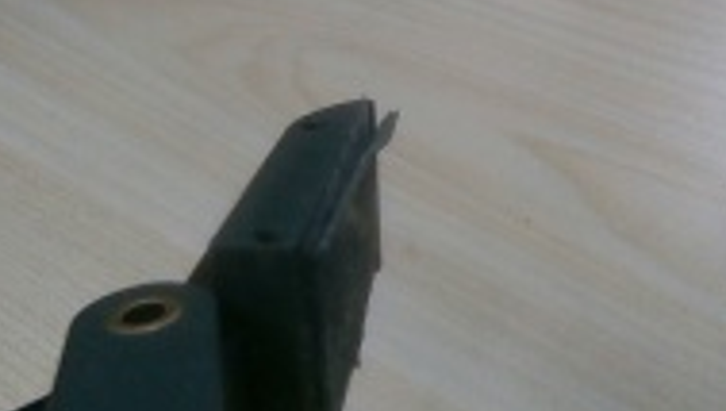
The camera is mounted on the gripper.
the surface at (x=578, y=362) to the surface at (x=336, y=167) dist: 8.7 cm
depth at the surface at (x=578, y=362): 15.4 cm
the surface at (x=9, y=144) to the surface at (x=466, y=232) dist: 11.6 cm
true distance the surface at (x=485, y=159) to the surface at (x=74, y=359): 14.1 cm
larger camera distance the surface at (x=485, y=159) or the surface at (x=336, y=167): The surface at (x=485, y=159)
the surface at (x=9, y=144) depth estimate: 21.7 cm
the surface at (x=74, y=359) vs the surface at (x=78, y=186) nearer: The surface at (x=74, y=359)
